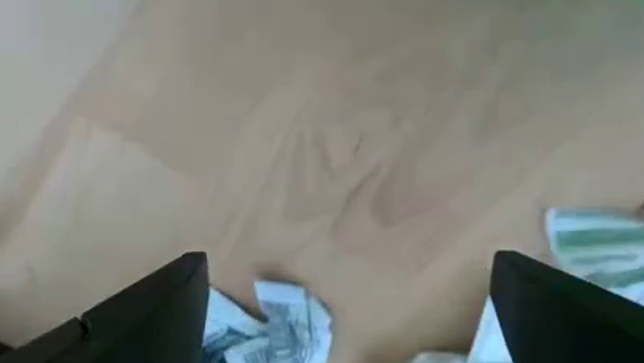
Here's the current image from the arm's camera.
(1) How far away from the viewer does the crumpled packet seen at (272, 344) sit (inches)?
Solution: Approximately 8.2 in.
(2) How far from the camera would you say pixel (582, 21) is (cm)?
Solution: Pixel (582, 21) sits about 16.1 cm away.
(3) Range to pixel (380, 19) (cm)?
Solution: That's 15.7 cm.
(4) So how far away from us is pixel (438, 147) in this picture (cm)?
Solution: 18.0 cm from the camera.
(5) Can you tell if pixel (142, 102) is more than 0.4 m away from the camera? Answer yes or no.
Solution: No.
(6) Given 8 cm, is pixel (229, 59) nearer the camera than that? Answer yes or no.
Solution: No.
